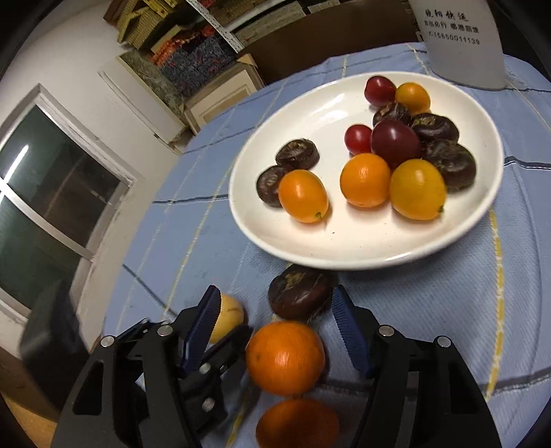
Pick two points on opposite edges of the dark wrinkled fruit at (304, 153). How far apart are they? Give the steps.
Real span ≈ 4.0 cm
Opposite edges: (278, 152), (319, 155)
Span in the image = √((319 − 278)² + (155 − 152)²) = 41 px
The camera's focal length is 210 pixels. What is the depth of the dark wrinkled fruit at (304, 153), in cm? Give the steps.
Depth = focal length × real span / span in the image = 210 × 4.0 / 41 = 20.5 cm
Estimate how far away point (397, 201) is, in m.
0.109
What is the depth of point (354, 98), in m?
0.214
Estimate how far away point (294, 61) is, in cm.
79.1
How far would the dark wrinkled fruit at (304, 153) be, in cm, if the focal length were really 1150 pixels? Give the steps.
Depth = focal length × real span / span in the image = 1150 × 4.0 / 41 = 112.2 cm
